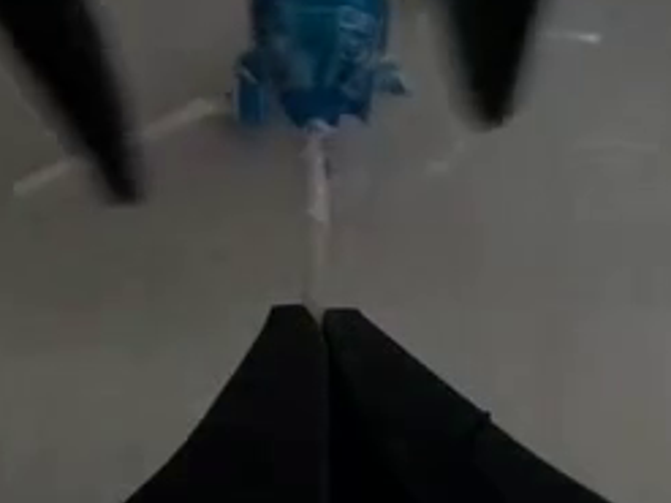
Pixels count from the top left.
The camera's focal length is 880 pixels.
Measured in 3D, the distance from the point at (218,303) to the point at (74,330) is 31 mm.
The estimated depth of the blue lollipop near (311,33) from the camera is 104 mm.
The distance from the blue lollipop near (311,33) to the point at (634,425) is 144 mm.
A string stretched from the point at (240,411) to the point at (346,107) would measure 45 mm.
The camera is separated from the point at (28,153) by 183 mm.
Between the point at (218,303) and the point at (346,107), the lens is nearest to the point at (346,107).
